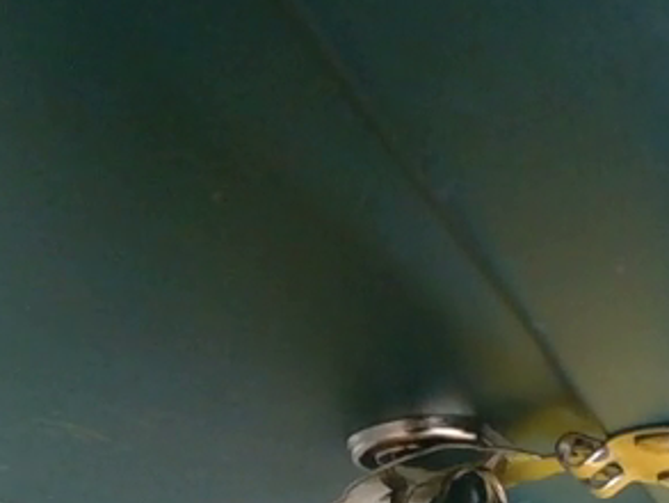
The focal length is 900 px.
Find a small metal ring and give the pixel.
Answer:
(412, 437)

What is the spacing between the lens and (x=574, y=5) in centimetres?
3.5

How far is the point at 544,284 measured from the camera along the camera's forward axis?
5.3 cm

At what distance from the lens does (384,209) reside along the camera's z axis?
1.89 inches

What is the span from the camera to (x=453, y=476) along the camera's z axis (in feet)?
0.248

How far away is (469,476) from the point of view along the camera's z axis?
0.075 meters

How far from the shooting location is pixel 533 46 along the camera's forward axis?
0.120ft

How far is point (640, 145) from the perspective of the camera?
4.1 cm

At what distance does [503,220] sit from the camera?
0.156 ft
